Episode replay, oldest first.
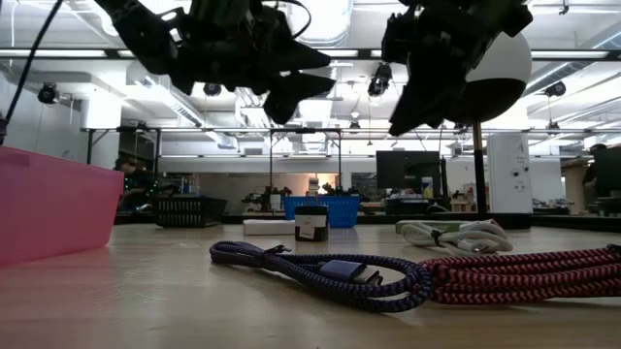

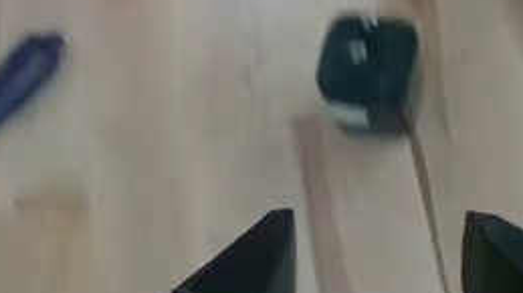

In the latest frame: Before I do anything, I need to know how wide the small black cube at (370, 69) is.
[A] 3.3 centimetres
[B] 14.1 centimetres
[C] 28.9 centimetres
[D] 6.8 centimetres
[A]
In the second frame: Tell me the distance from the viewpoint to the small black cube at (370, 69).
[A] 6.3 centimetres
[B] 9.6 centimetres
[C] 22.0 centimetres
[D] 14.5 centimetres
[C]
